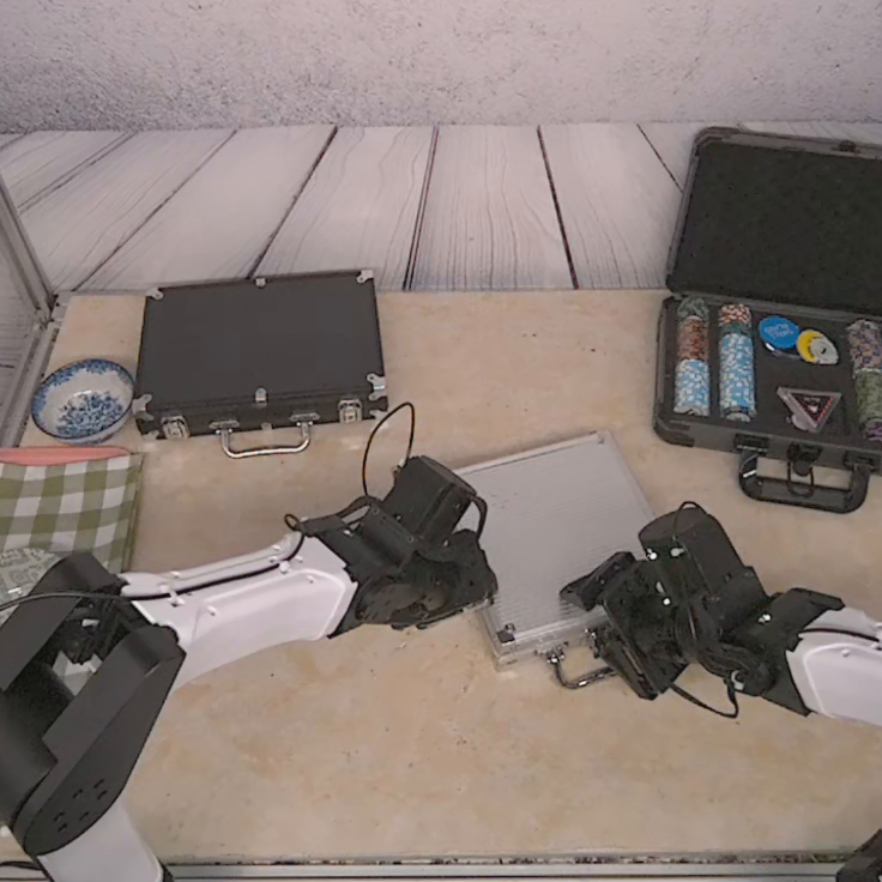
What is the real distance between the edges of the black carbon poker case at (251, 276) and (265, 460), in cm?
24.9
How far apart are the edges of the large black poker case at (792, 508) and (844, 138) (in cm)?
42.6
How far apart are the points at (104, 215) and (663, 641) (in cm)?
85.5
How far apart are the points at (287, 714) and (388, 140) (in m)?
0.651
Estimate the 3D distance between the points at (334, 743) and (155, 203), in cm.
68.8
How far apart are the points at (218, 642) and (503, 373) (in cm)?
67.5
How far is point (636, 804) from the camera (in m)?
0.820
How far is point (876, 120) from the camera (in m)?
1.072
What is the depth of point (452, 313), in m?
1.224
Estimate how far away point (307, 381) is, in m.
1.058
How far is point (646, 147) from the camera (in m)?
1.110
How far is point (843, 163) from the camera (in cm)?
104.7
